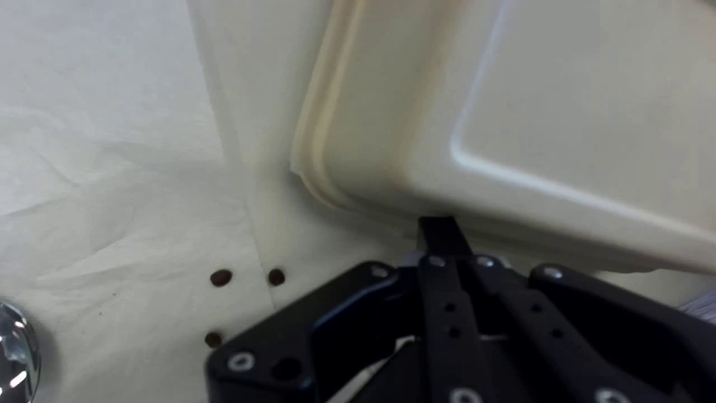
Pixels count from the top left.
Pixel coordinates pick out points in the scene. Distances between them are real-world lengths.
distance point 245,88 and point 57,368

Approximately 16.1 centimetres

distance point 122,232 and point 196,36

Approximately 9.1 centimetres

distance point 298,240 and point 33,193

Approximately 11.3 centimetres

Which is the more faraway one, point 298,240 or point 196,36?

Point 298,240

I need to know if point 33,193 is closer than 7 centimetres to the camera. Reply YES or NO.

NO

How far off is point 122,232 from whoever took this picture?

Approximately 18.3 centimetres

